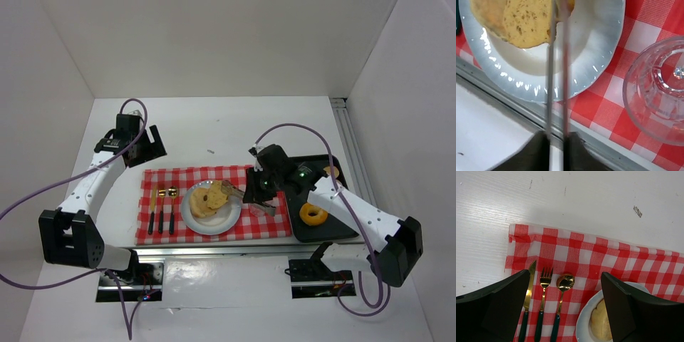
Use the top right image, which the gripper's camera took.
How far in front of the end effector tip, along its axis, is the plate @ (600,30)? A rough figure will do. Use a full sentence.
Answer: Along the gripper's pointing direction, the plate @ (600,30) lies ahead of the fingertips by 0.13 meters.
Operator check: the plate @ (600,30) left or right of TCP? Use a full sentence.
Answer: To reach the plate @ (600,30), the hand has to go right.
